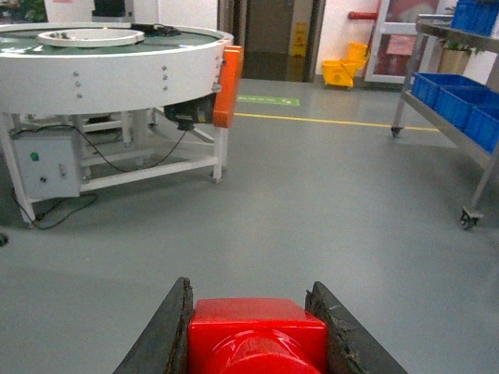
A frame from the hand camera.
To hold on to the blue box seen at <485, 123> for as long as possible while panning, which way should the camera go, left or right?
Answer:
Right.
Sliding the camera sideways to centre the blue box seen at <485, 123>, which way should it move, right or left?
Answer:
Right.
